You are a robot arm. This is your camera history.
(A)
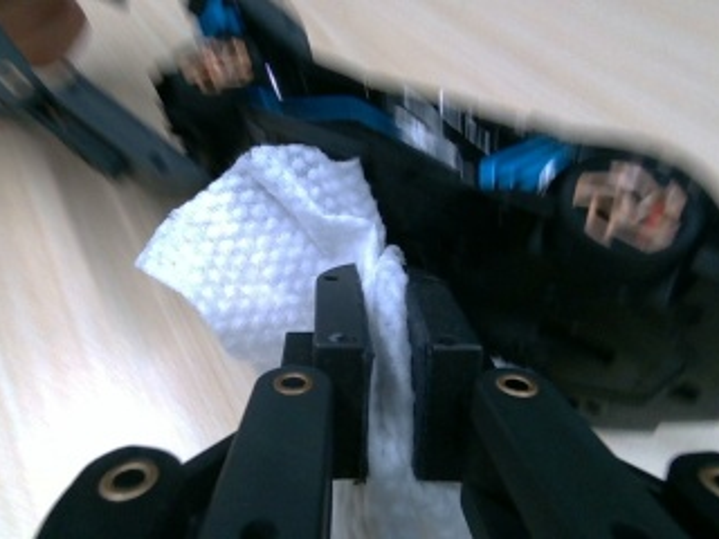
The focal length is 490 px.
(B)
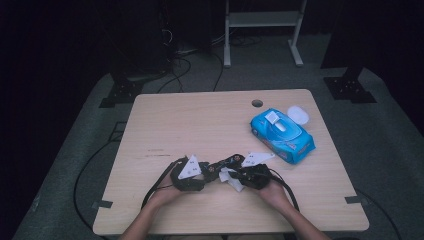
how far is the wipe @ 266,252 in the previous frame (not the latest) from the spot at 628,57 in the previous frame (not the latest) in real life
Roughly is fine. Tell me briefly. It's about 9 inches.
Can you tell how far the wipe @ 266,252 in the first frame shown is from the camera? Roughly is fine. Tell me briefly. 4 inches or so.
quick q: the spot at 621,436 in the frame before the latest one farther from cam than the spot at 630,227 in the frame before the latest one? Yes
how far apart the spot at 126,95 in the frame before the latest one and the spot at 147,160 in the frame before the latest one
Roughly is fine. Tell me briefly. The distance is about 5 inches.
